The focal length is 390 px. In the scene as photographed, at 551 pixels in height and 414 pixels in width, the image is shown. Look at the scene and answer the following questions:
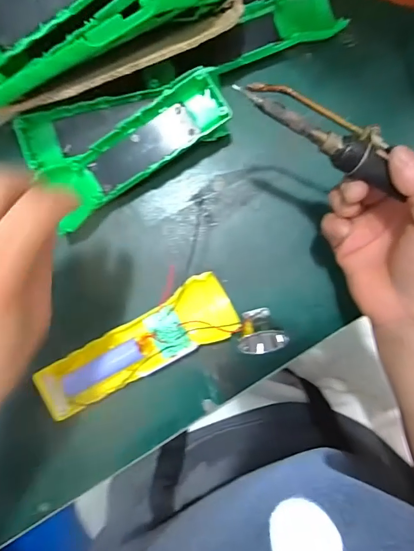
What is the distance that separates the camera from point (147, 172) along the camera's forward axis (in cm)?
30.0

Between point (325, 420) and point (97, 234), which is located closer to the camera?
point (97, 234)

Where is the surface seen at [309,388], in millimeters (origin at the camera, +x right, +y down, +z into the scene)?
(111, 123, 423)

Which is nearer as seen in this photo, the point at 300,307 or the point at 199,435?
the point at 300,307

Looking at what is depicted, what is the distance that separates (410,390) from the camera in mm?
269

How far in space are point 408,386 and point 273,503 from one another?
0.123 metres

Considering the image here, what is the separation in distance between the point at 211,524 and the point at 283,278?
0.626ft

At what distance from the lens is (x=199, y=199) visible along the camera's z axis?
330mm

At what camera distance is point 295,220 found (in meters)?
0.324

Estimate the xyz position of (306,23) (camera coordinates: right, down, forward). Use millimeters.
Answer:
(80, -204, 315)

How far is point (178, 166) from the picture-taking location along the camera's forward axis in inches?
13.04

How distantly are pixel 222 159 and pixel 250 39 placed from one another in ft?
0.334

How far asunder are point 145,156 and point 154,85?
5.6cm

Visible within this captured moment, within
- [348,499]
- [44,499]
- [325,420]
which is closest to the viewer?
[348,499]

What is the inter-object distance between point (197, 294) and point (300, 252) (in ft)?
0.306

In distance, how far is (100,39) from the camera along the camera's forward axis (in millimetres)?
252

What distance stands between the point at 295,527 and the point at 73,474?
189mm

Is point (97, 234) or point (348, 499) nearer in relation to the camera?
point (348, 499)

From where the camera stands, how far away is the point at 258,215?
32.8 cm

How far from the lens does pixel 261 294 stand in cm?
33.2

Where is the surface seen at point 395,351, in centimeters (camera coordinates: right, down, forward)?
(12.7, 5.1, 26.3)

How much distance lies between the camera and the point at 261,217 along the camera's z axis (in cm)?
32.7

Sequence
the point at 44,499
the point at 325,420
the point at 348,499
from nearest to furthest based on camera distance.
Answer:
1. the point at 348,499
2. the point at 44,499
3. the point at 325,420
